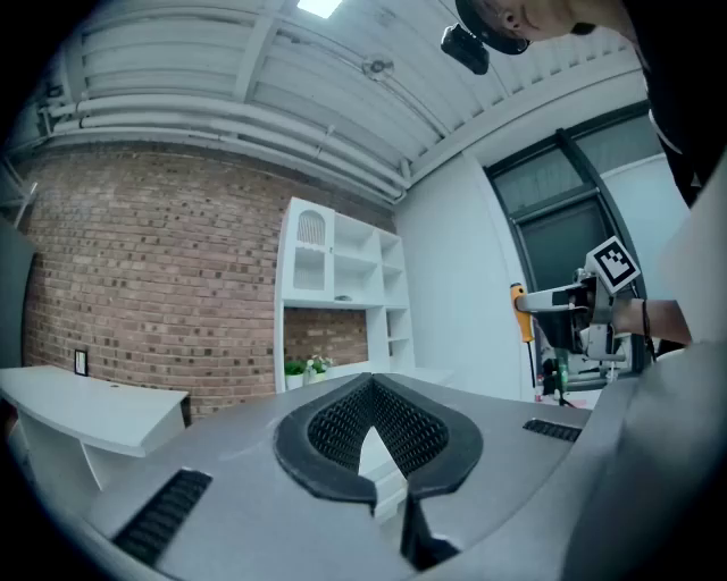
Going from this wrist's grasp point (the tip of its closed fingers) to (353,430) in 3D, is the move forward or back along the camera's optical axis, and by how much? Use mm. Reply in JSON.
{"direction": "back", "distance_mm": 27}

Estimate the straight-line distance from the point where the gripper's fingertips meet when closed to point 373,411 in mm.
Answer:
29

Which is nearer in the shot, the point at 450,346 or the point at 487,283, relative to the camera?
the point at 487,283

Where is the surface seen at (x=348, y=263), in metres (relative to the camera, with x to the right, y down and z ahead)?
(-0.143, -0.189, 1.264)

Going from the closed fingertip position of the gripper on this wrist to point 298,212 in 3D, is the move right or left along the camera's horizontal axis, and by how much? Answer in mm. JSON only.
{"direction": "left", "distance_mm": 434}

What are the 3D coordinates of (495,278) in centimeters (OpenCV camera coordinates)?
(98.7, -8.2, 114.5)

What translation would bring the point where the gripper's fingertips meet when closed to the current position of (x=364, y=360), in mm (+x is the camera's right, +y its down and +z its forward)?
(-36, 552, 1287)

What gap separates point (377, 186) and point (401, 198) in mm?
338

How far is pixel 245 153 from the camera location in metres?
1.091

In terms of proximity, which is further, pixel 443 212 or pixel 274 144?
pixel 443 212

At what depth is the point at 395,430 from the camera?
79 millimetres

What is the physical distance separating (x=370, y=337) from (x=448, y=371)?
24.62 inches

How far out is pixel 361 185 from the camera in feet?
5.451

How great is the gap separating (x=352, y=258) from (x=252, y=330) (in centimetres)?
81.4

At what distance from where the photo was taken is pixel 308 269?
3.277 ft

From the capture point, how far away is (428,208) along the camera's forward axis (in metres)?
1.702

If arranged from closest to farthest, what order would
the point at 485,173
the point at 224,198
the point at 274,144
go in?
the point at 224,198 < the point at 274,144 < the point at 485,173

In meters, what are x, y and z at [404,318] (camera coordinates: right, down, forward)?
(0.317, 0.247, 1.422)

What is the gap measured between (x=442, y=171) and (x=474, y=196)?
54.7cm

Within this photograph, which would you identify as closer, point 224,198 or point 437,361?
point 224,198

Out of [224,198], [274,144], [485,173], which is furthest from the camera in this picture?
[485,173]

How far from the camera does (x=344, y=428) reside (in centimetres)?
7.6

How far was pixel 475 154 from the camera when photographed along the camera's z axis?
1315 millimetres

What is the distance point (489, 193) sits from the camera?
1201 millimetres

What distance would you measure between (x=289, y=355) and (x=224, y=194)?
4.161ft

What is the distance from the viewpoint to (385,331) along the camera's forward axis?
1213mm

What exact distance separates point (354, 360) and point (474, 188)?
186.8 centimetres
